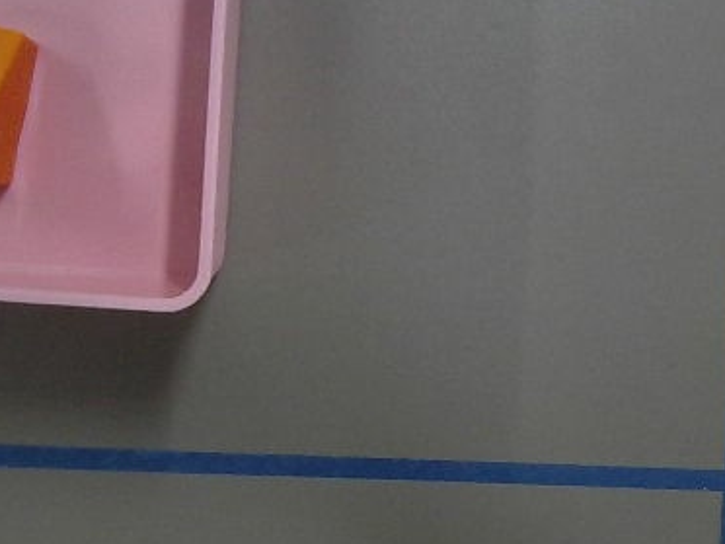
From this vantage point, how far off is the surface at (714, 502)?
Its depth is about 0.408 meters.
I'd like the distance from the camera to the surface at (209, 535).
About 0.402 meters.
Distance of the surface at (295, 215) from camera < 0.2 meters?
No
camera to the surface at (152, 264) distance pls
Estimated at 0.403 meters.
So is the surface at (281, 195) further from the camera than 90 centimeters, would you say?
No
